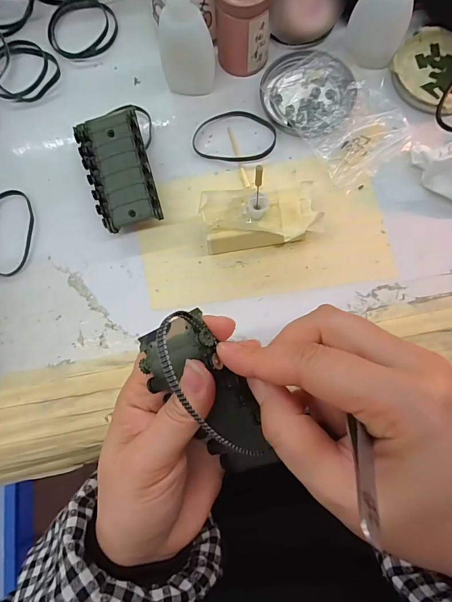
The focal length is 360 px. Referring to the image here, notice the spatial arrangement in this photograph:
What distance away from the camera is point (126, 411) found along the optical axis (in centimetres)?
19.3

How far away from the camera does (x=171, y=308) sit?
0.928ft

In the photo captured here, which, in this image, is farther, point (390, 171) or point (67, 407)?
point (390, 171)

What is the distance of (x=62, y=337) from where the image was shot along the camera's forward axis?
0.282 metres

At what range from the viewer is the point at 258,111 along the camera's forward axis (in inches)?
12.33

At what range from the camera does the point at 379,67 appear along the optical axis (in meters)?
0.306

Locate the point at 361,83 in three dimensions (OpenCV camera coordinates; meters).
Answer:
(0.113, -0.181, 0.303)

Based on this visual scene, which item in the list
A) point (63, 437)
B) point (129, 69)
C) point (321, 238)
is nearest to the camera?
point (63, 437)

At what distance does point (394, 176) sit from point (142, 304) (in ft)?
0.744

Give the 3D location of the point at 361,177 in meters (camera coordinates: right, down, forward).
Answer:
(0.110, -0.100, 0.295)

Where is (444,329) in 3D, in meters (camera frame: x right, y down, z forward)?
(0.162, 0.021, 0.270)

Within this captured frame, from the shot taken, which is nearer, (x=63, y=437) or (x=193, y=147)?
(x=63, y=437)

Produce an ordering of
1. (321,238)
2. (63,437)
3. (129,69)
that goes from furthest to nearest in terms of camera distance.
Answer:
1. (129,69)
2. (321,238)
3. (63,437)

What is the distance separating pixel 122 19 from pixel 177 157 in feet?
0.507

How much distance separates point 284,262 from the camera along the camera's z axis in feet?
0.942

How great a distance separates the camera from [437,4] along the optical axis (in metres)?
0.309

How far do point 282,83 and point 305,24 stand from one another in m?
0.063

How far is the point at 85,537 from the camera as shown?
0.189 meters

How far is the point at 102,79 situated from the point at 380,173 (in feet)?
0.851

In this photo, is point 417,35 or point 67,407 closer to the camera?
point 67,407

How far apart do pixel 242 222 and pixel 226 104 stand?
0.130 metres

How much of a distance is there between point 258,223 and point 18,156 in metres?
0.221

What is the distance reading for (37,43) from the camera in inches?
12.93
